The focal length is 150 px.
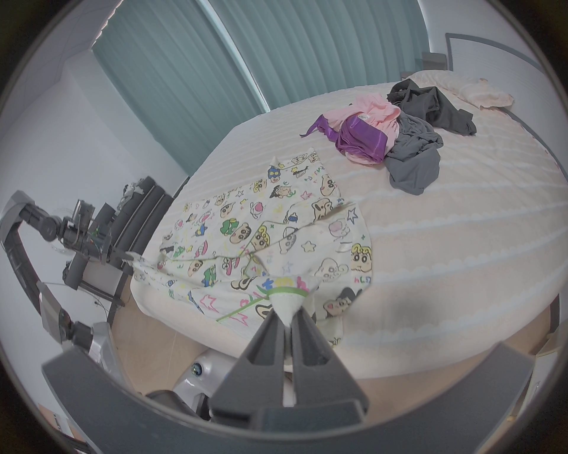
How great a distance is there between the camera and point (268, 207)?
0.339 metres

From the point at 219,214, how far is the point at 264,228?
0.618ft

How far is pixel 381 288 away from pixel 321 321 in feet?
0.295

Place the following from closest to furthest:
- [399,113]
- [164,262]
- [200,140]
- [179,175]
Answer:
[399,113] < [164,262] < [200,140] < [179,175]

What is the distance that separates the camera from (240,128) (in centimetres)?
107.9

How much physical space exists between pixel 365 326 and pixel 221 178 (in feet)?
2.070

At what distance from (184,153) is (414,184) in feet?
8.366

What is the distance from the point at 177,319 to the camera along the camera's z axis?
0.266m

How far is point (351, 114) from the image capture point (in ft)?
1.057

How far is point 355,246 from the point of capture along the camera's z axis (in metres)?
0.211

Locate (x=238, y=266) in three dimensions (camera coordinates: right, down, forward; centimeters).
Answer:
(-8.3, 7.2, 27.0)

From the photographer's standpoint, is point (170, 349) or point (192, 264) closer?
point (192, 264)

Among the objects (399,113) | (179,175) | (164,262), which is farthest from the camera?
(179,175)

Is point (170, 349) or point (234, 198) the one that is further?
point (170, 349)

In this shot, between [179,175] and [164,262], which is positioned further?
[179,175]

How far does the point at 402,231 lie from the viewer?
7.89 inches

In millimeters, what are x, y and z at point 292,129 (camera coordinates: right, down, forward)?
(40, -439, 609)

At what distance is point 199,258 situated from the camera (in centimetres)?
32.4

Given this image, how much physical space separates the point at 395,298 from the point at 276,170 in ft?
1.291

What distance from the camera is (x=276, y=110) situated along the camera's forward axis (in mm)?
1014

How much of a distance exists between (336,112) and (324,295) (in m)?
0.463

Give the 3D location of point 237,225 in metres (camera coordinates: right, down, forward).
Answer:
(-0.109, -0.004, 0.356)

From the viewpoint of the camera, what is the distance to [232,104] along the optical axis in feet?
4.371
